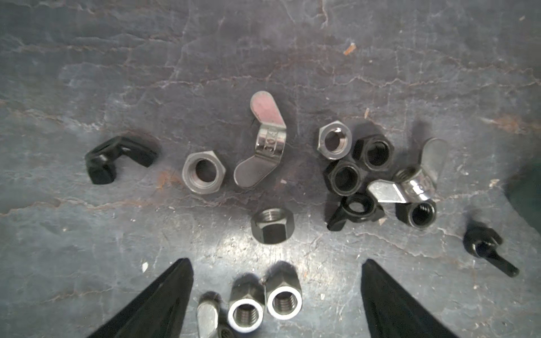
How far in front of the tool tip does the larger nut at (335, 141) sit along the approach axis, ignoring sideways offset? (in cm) 5.5
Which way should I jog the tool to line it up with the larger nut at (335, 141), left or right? right
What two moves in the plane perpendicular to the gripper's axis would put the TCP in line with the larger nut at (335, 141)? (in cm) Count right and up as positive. 4.1, 4.4
